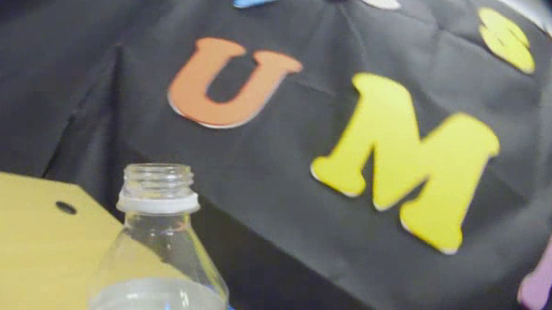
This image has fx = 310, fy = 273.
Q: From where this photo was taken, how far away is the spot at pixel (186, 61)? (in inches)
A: That's 32.5 inches.
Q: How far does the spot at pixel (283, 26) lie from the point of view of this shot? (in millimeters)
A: Around 814 millimeters.
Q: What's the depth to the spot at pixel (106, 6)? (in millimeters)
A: The depth is 829 millimeters.
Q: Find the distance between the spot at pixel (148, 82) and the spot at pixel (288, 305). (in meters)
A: ~0.774 meters
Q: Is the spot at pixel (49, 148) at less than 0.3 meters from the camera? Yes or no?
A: No.
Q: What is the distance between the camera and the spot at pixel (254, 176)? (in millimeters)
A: The camera is 633 millimeters from the spot at pixel (254, 176).
